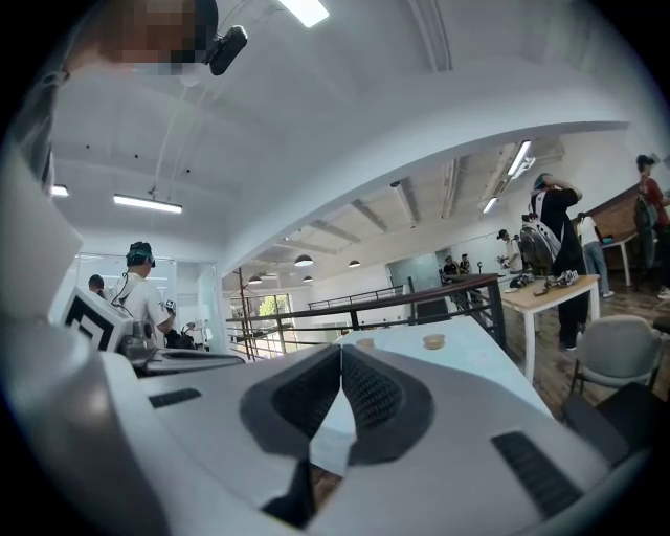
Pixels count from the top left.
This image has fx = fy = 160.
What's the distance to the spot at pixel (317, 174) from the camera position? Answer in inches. 75.8
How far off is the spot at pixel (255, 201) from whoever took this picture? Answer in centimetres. 277.1
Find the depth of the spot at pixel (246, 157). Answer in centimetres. 236.6
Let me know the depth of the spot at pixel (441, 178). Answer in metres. 3.654
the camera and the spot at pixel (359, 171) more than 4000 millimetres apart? No
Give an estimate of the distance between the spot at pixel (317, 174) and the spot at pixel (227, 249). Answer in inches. 118.2
